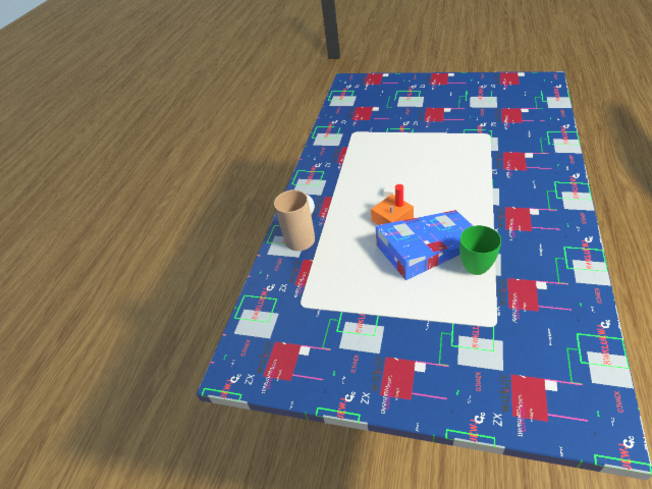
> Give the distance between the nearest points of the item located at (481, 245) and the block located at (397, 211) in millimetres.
145
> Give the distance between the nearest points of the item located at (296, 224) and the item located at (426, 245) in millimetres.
133
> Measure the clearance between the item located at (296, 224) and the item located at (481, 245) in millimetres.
297
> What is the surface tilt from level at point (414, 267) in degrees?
90
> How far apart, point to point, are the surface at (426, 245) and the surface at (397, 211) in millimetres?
114
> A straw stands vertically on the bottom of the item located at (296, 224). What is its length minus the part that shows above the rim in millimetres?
107
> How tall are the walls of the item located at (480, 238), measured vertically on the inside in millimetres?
72
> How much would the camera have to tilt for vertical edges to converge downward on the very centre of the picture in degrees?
45
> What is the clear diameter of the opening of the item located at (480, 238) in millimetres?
69
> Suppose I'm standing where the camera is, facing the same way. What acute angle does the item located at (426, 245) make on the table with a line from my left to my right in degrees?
26
